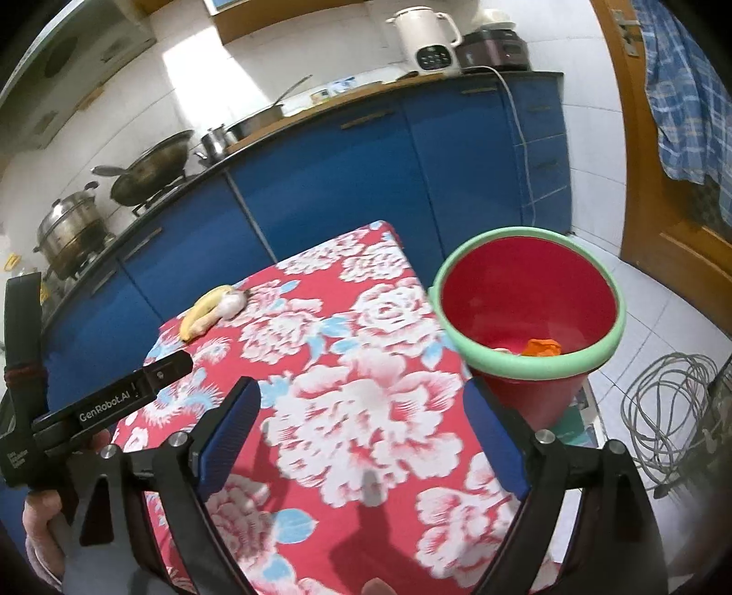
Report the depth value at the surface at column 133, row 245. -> 53.3 centimeters
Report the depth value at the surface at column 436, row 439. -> 18.5 centimeters
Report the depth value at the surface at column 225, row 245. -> 63.6 centimeters
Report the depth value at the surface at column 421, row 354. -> 25.2 centimeters
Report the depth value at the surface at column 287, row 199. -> 63.6 centimeters
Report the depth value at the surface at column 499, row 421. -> 7.9 centimeters
